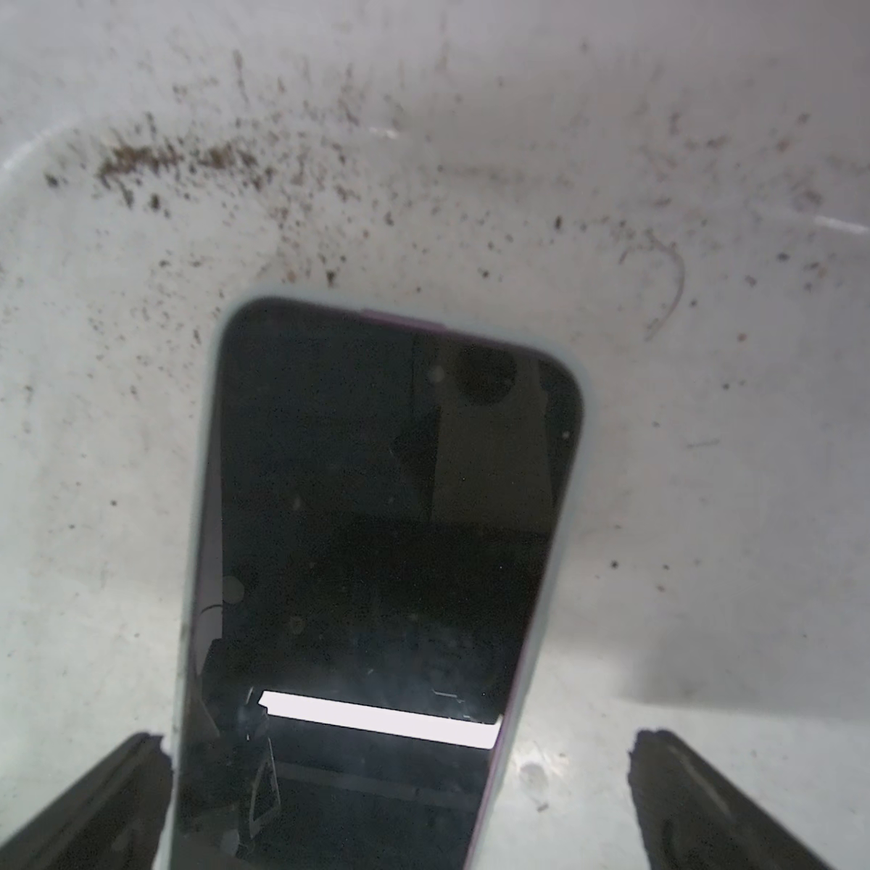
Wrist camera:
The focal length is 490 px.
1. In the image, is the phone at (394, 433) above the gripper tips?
yep
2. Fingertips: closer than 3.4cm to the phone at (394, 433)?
nope
